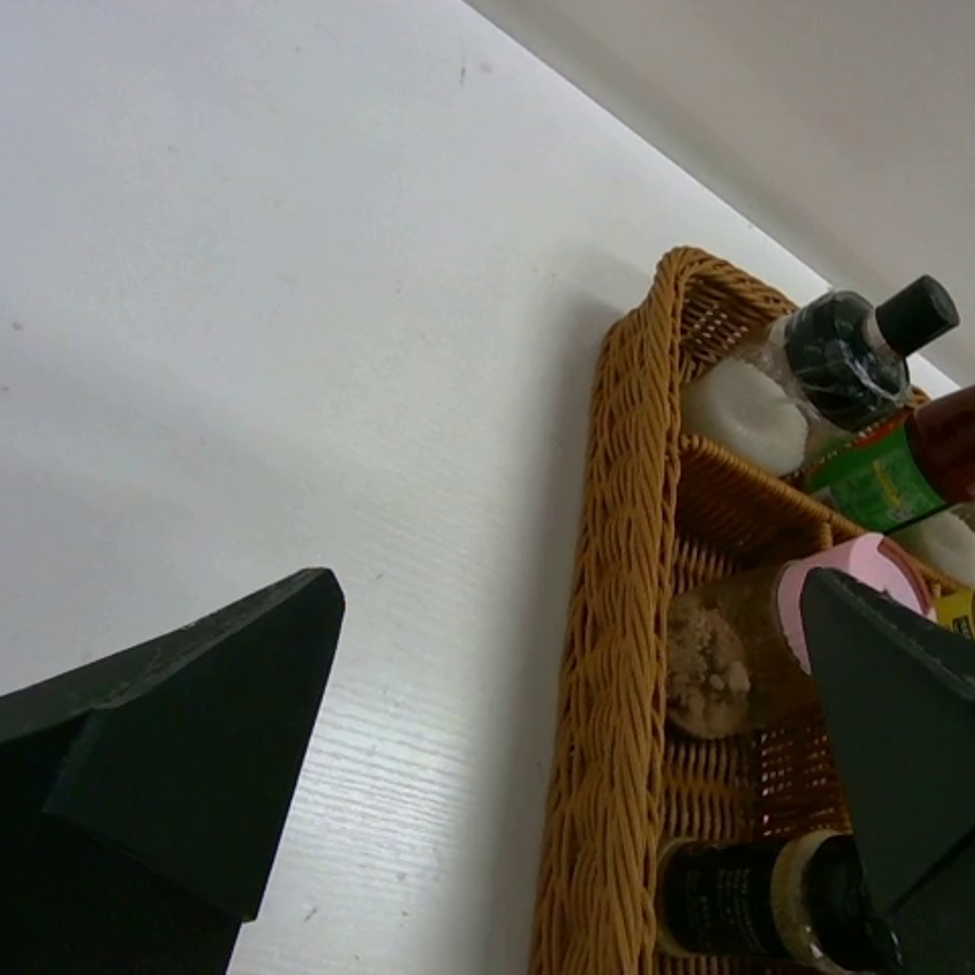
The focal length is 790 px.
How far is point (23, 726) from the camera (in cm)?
7.5
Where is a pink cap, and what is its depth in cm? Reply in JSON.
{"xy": [872, 559], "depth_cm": 26.9}
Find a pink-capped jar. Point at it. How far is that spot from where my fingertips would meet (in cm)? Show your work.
Where the fingertips would meet: at (567, 587), depth ~ 14.9 cm
Pink-capped jar: at (736, 638), depth ~ 29.6 cm
Forward = object depth - fingertip depth = 29.6 - 14.9 = 14.7 cm
Right of the fingertips ~ 5.9 cm
Down from the fingertips ~ 3.6 cm
Total distance = sqrt(forward**2 + right**2 + down**2) = sqrt(14.7**2 + 5.9**2 + 3.6**2) = 16.2 cm
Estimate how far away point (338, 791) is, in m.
0.251
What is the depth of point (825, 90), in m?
0.523
